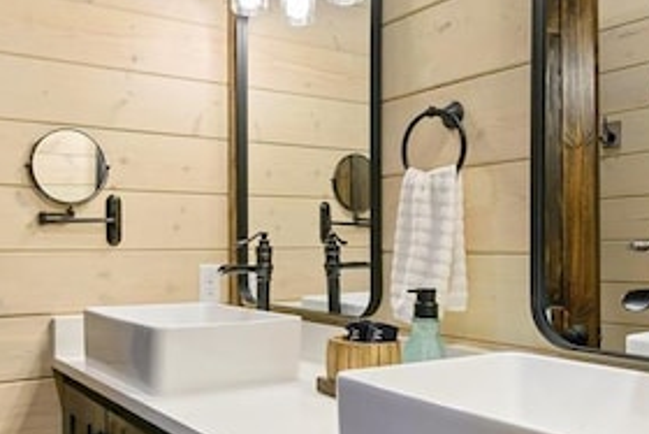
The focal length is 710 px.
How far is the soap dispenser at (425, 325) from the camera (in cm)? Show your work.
Edges: (416, 289), (424, 361)
True span ≈ 13.4 cm
Span in pixels = √((424 - 416)² + (361 - 289)²) = 72 px
Depth = focal length × true span / span in pixels = 710 × 13.4 / 72 = 132.1 cm
